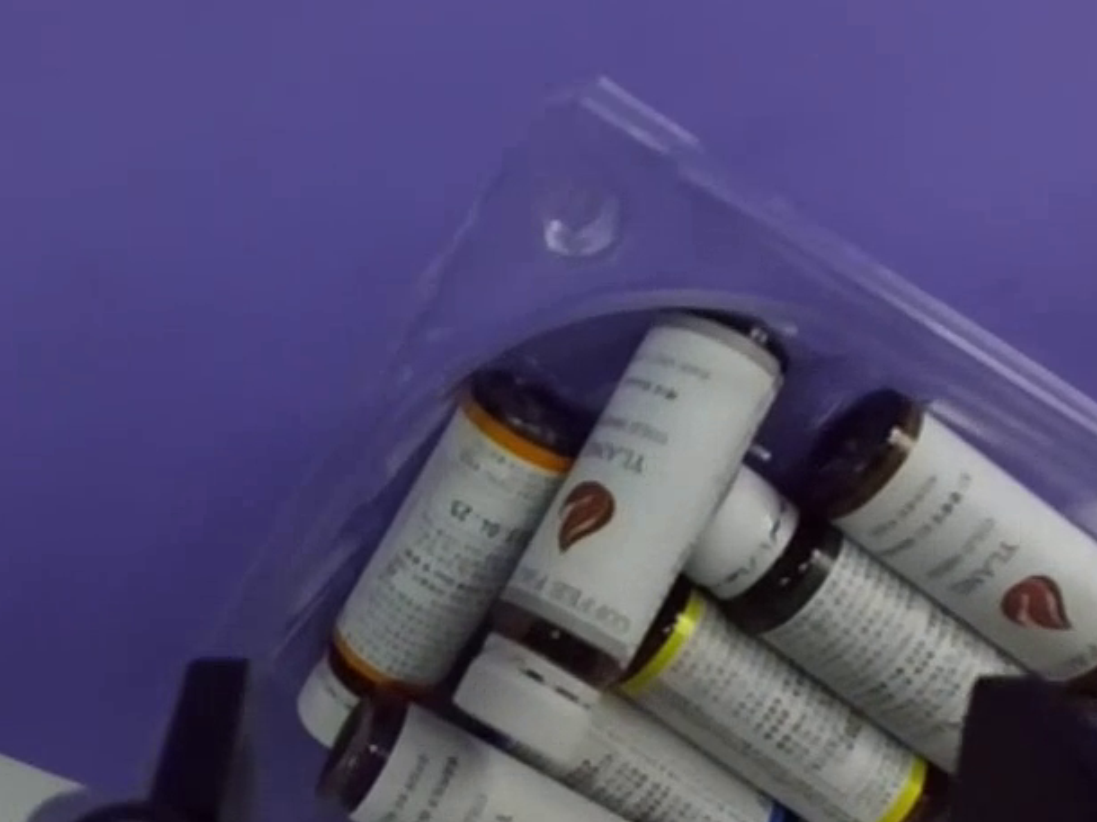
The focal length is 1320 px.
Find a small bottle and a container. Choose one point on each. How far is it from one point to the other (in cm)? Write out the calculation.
Small bottle: at (810, 596), depth ≈ 22.5 cm
Container: at (617, 231), depth ≈ 23.2 cm
Difference across the image ≈ 7.1 cm
Depth difference = 23.2 − 22.5 = 0.7 cm
Distance = √(difference across the image² + depth difference²) = √(7.1² + 0.7²) = 7.1 cm
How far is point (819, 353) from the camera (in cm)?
23.3
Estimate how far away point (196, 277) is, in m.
0.246
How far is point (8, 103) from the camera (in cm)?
23.7
